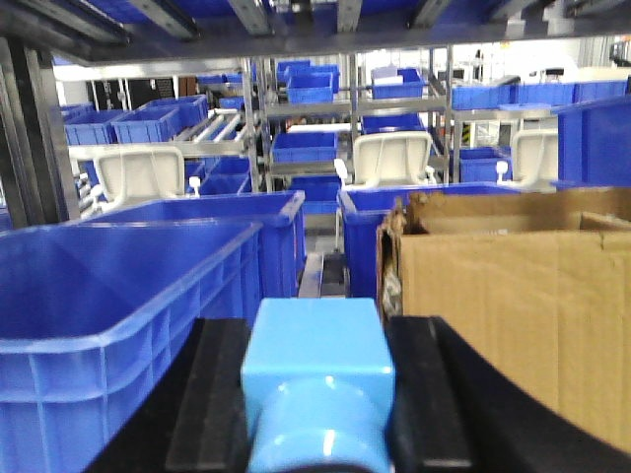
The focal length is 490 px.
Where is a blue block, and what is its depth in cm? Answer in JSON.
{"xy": [318, 369], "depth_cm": 9.1}
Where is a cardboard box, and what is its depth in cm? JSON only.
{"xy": [526, 271], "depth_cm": 33.3}
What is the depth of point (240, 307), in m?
0.52
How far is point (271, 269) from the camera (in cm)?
65.1
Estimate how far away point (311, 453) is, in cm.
8.0
